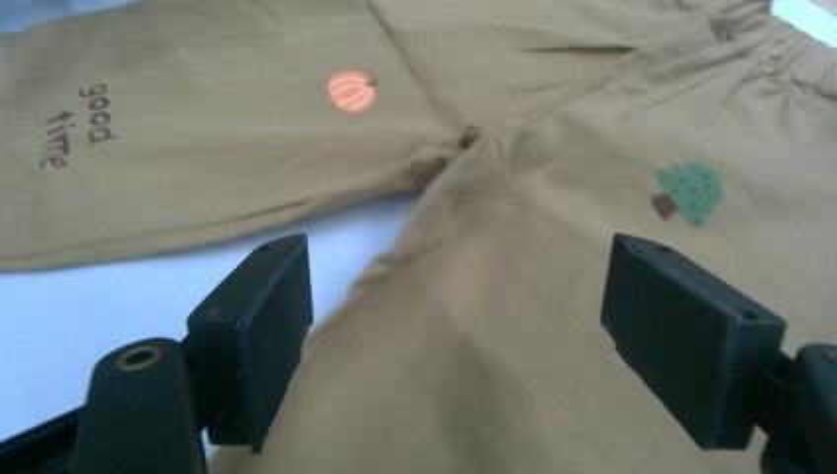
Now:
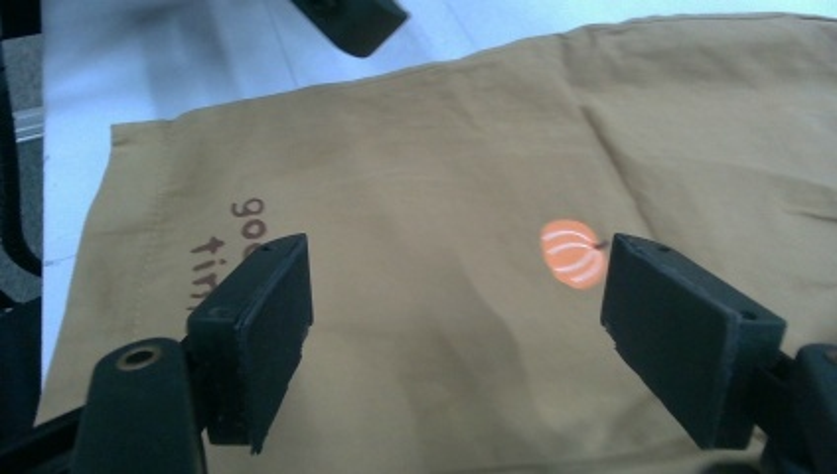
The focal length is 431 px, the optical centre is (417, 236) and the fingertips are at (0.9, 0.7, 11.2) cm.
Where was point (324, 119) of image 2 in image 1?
[153, 24]
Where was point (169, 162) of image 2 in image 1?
[17, 59]
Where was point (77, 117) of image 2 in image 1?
out of view
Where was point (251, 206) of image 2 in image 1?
[96, 89]
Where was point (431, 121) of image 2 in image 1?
[244, 20]
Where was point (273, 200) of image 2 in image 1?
[115, 84]
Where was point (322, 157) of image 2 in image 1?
[154, 51]
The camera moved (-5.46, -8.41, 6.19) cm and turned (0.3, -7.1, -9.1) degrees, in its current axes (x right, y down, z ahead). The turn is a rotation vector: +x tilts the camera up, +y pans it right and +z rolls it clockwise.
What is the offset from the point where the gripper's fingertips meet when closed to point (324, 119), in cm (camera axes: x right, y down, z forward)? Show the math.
Same point in image 1: (153, 24)
Lens distortion: small
Corrected for the turn = (153, 24) rotated by (-0.3, 7.1, 9.1) degrees = (255, 7)
Parallax in y = 7 − 119 = -112 px
Pixels from centre = 7 − 236 = -229 px
Depth = (focal length × move down − pixels from centre × move ahead) / parallax = (431 × (-8.41) − (-229) × 6.19) / (-112) = (-3624.71 − (-1417.51)) / (-112) = -2207.2 / (-112) = 19.7 cm
Right of the camera = (x − centre x) × depth / focal length = (324 − 417) × 19.7 / 431 = -4.3 cm
Down from the camera = (y − centre y) × depth / focal length = (119 − 236) × 19.7 / 431 = -5.3 cm
From the fingertips = (right, down, depth) − fingertips = (-4.3, -5.3, 19.7) − (0.9, 0.7, 11.2) = (-5.2, -6.0, 8.5) cm
Is that point where the fingertips would close? no
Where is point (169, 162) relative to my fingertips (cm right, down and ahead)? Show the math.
Same point in image 1: (17, 59)
Lens distortion: small
Corrected for the turn = (17, 59) rotated by (-0.3, 7.1, 9.1) degrees = (136, 27)
Parallax in y = 27 − 162 = -135 px
Pixels from centre = 27 − 236 = -209 px
Depth = (focal length × move down − pixels from centre × move ahead) / parallax = (431 × (-8.41) − (-209) × 6.19) / (-135) = (-3624.71 − (-1293.71)) / (-135) = -2331 / (-135) = 17.3 cm
Right of the camera = (x − centre x) × depth / focal length = (169 − 417) × 17.3 / 431 = -10.0 cm
Down from the camera = (y − centre y) × depth / focal length = (162 − 236) × 17.3 / 431 = -3.0 cm
From the fingertips = (right, down, depth) − fingertips = (-10.0, -3.0, 17.3) − (0.9, 0.7, 11.2) = (-10.9, -3.7, 6.1) cm
Is that point where the fingertips would close? no
